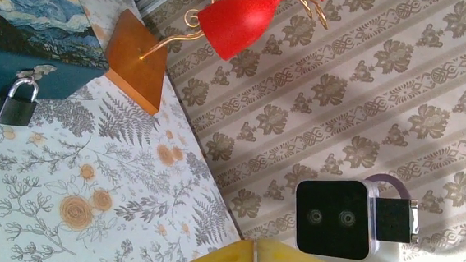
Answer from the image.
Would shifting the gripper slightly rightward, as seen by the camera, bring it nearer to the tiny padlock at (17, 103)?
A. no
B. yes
A
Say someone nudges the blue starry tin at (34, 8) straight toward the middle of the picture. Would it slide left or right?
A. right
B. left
A
